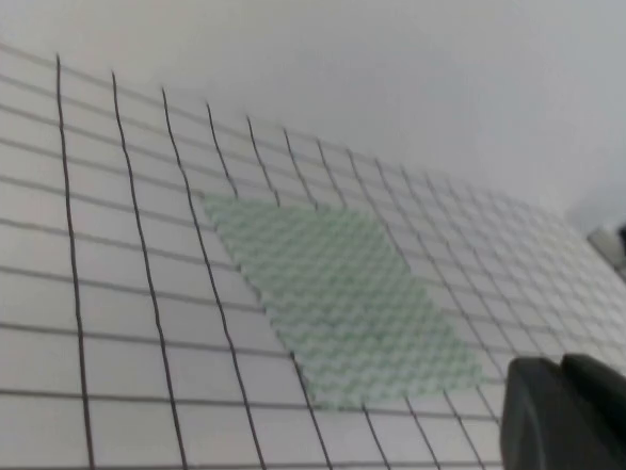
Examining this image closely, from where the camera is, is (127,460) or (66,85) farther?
(66,85)

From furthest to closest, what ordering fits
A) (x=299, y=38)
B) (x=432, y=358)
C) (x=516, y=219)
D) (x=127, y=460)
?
(x=516, y=219)
(x=299, y=38)
(x=432, y=358)
(x=127, y=460)

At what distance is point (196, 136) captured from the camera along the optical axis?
22.32 inches

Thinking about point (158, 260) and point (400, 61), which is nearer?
point (158, 260)

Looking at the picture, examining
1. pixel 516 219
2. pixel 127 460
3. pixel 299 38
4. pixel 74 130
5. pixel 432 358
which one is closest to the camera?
pixel 127 460

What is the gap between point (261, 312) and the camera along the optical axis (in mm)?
447

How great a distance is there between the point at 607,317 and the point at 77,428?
0.717 m

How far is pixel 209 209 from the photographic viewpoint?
498 millimetres

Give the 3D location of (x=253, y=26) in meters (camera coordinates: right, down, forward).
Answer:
(-0.055, -0.192, 0.595)

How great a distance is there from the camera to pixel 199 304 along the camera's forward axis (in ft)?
1.369

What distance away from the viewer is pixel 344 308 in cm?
50.8

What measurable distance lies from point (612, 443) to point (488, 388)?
0.491 meters

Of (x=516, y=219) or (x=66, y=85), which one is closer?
(x=66, y=85)

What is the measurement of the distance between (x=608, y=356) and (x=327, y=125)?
0.414 metres

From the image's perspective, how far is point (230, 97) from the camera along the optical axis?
2.126 feet

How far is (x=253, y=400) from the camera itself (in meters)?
0.385

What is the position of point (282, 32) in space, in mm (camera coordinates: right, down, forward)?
(-29, -191, 611)

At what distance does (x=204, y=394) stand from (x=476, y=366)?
281 millimetres

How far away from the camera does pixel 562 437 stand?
0.082 meters

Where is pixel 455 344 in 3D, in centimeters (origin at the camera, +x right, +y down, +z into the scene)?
(12.5, 9.6, 56.7)

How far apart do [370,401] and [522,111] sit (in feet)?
1.725

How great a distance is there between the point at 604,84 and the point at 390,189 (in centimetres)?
34.3

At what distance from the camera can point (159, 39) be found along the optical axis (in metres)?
0.574
